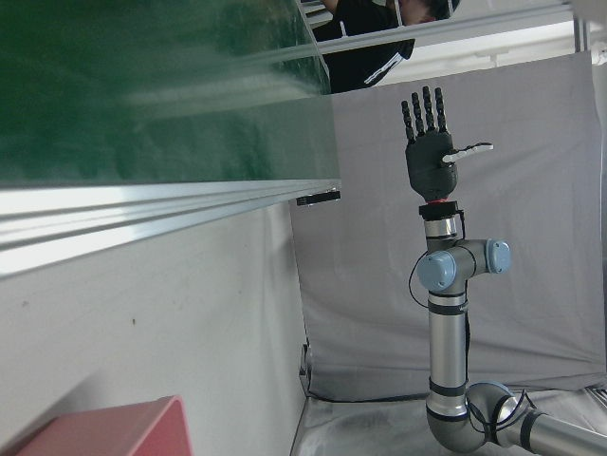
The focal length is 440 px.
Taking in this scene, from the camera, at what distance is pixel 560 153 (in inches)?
50.60

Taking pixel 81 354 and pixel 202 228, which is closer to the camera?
pixel 81 354

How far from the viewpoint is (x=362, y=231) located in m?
1.400

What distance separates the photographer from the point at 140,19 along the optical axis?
161 mm

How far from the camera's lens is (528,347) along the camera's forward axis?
1.364m

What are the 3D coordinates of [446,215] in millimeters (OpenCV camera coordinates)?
(316, -27, 976)

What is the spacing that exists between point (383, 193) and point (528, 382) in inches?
29.51

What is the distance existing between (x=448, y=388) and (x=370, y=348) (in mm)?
525

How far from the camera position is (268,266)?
1.084 metres

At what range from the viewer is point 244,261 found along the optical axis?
892mm

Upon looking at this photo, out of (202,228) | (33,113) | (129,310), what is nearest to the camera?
(33,113)

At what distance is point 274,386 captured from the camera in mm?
1014

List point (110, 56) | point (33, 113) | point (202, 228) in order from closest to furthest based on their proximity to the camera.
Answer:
1. point (33, 113)
2. point (110, 56)
3. point (202, 228)

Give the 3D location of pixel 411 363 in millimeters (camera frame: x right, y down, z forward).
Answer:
(347, 442, 1425)

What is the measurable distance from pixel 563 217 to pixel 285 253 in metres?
0.837

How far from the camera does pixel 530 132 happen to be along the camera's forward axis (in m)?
1.291

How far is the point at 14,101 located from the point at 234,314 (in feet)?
2.418

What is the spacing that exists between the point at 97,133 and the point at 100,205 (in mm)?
21

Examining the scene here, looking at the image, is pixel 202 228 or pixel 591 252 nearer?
pixel 202 228

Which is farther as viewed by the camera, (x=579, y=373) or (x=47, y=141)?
(x=579, y=373)

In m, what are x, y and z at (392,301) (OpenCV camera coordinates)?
(0.284, 0.240, 1.416)

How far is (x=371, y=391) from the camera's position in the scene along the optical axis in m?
1.413

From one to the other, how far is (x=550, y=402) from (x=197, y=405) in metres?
1.158
